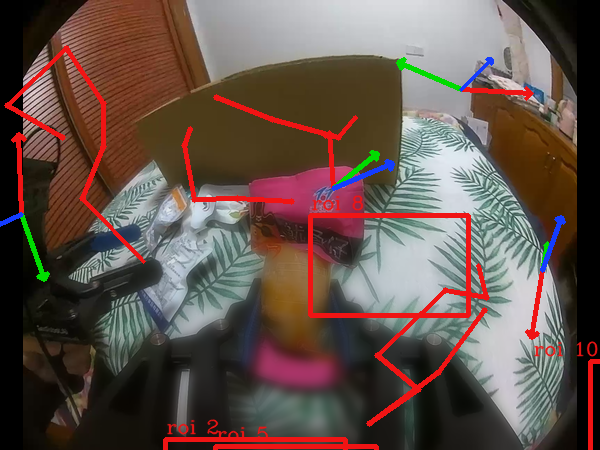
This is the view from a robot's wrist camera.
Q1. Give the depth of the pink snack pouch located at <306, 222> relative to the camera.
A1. 106 mm.

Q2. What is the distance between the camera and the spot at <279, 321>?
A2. 87 mm.

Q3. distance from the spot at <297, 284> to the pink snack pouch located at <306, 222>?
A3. 31 mm.

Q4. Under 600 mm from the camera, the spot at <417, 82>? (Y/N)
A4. N.

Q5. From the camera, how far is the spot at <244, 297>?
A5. 142 mm.

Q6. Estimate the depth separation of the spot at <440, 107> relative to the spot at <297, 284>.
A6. 1386 mm.

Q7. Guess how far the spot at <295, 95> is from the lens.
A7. 152 mm.

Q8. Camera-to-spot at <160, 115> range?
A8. 182 mm.

